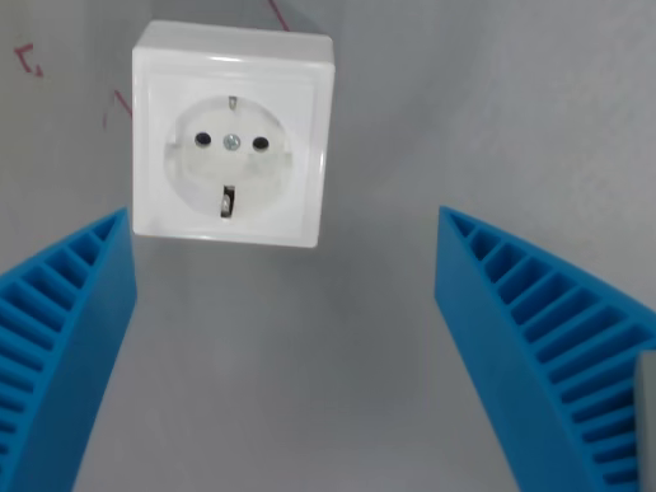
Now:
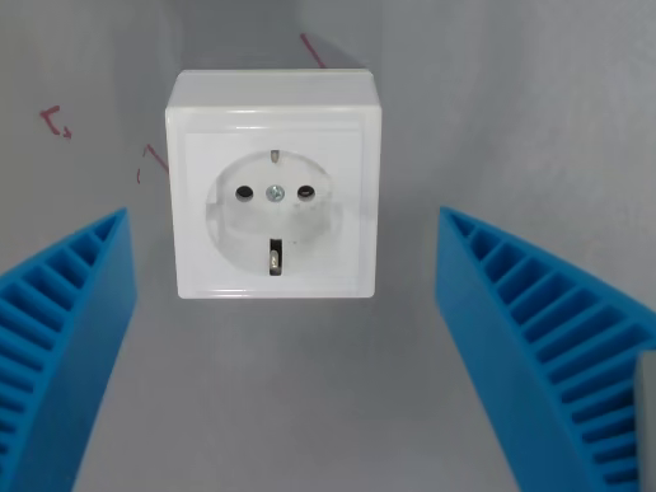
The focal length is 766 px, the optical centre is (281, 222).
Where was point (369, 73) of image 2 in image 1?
[328, 38]
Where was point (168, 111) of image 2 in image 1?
[135, 51]
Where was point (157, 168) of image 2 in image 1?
[122, 113]
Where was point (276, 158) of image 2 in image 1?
[234, 105]
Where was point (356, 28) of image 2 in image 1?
out of view
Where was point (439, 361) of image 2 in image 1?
[376, 322]
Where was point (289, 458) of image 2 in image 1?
[229, 406]
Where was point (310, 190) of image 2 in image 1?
[265, 141]
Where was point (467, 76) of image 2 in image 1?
[420, 51]
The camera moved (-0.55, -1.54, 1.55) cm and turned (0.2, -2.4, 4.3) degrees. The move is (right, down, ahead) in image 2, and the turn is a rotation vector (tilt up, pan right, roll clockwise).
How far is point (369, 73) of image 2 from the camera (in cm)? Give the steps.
Match in image 1: (328, 38)
Lens distortion: small
Without the rotation = (328, 38) rotated by (-0.2, 2.4, -4.3) degrees = (346, 36)
Parallax in y = 36 - 73 = -37 px
Pixels from centre = 36 - 222 = -186 px
Depth = (focal length * move down - pixels from centre * move ahead) / parallax = (766 * (-1.54) - (-186) * 1.55) / (-37) = (-1179.64 - (-288.3)) / (-37) = -891.34 / (-37) = 24.1 cm
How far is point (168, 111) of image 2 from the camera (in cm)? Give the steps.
Match in image 1: (135, 51)
Lens distortion: small
Without the rotation = (135, 51) rotated by (-0.2, 2.4, -4.3) degrees = (156, 65)
Parallax in y = 65 - 111 = -46 px
Pixels from centre = 65 - 222 = -157 px
Depth = (focal length * move down - pixels from centre * move ahead) / parallax = (766 * (-1.54) - (-157) * 1.55) / (-46) = (-1179.64 - (-243.35)) / (-46) = -936.29 / (-46) = 20.4 cm
